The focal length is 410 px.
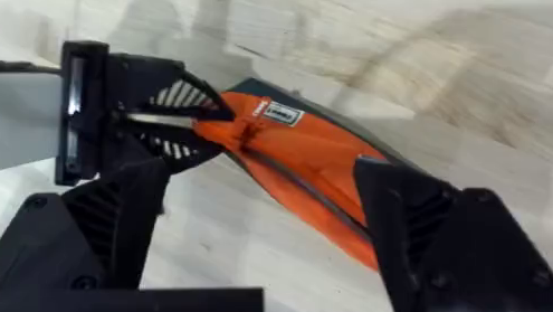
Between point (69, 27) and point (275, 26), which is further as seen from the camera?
point (69, 27)

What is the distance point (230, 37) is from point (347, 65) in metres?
0.114

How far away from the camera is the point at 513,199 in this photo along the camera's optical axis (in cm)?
33.9

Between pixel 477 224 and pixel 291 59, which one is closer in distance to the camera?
pixel 477 224

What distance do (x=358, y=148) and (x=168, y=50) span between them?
217 mm

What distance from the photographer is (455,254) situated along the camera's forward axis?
0.391 ft

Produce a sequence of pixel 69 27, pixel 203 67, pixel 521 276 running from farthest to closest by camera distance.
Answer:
pixel 69 27
pixel 203 67
pixel 521 276

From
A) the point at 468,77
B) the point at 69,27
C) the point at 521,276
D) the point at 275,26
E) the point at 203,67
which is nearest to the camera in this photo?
the point at 521,276

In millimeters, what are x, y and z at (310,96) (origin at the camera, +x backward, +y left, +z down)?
(-371, -30, -54)

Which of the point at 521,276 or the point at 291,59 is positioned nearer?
the point at 521,276

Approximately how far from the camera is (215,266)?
0.441 metres

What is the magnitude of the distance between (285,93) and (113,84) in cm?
15.6

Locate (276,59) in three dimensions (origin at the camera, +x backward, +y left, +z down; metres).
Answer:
(-0.373, 0.000, -0.089)

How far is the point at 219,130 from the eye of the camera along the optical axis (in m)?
0.303

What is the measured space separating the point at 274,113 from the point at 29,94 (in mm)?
176

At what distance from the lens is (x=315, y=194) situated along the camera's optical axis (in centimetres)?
29.2

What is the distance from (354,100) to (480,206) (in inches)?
9.20

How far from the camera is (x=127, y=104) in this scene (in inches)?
11.27

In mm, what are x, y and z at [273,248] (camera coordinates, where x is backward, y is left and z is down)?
(-415, 4, 93)

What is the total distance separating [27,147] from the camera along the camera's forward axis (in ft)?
0.826

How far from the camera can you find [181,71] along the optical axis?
0.952ft

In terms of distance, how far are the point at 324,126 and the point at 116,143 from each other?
0.161 metres

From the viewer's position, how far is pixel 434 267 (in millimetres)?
115
